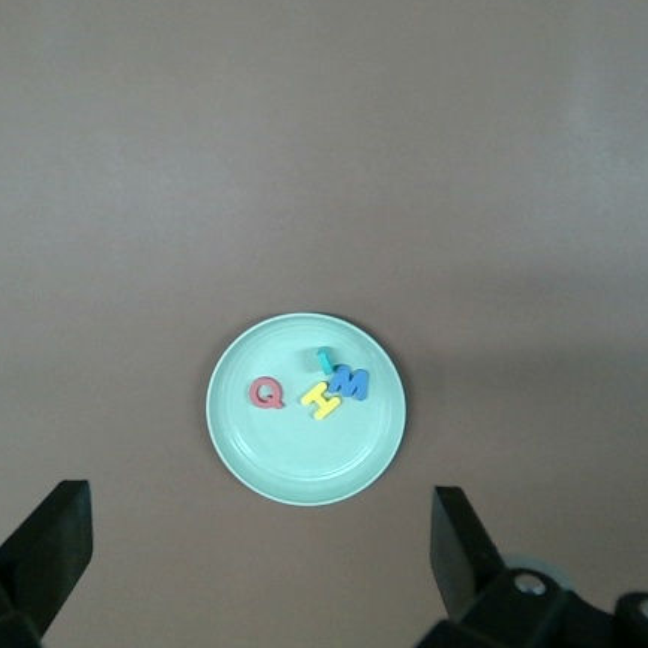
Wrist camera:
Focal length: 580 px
Any idea how wide the round pale mint green plate at 302,460 is? (Unit: centimeters) Number only. 20.1
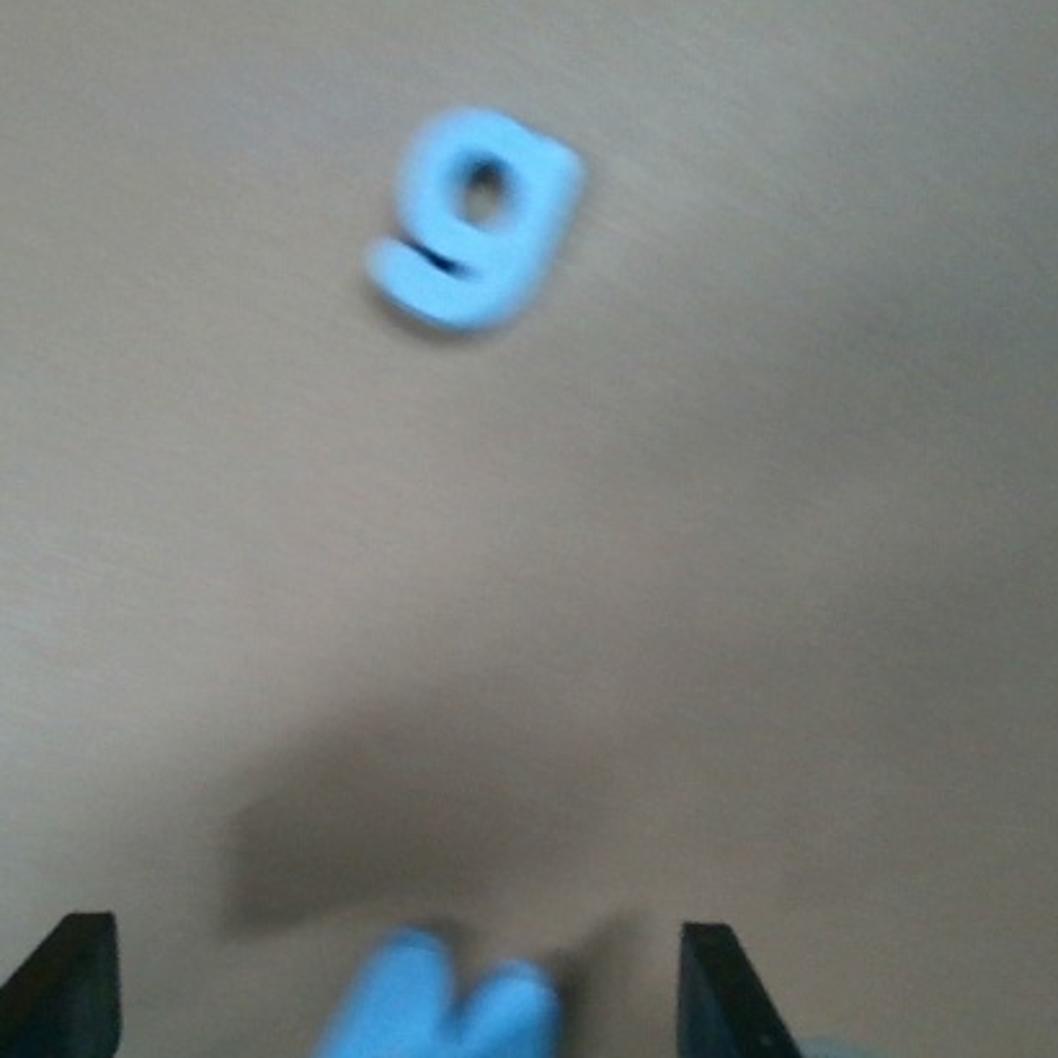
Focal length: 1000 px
Any idea how wide the blue letter at 463,274 is? (Unit: centimeters) Number only. 2.6
